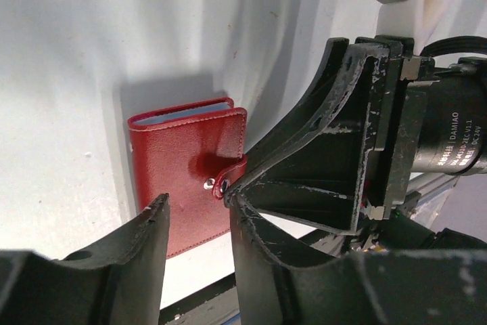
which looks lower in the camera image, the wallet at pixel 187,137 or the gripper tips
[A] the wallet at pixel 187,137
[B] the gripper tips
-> [B]
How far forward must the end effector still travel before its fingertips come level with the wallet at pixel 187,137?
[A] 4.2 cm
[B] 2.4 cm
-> [A]
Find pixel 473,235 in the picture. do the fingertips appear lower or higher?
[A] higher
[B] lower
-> [A]
